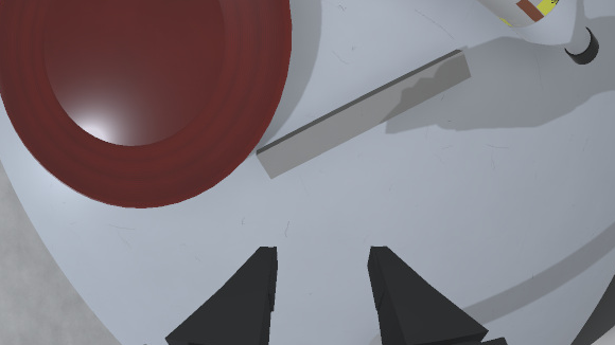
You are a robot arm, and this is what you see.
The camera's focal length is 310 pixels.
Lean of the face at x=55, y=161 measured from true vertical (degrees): 61°
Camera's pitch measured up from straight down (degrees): 27°
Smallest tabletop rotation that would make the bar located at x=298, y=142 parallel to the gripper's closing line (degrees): 28°
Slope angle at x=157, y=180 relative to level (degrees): 26°
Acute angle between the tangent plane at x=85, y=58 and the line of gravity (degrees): 90°
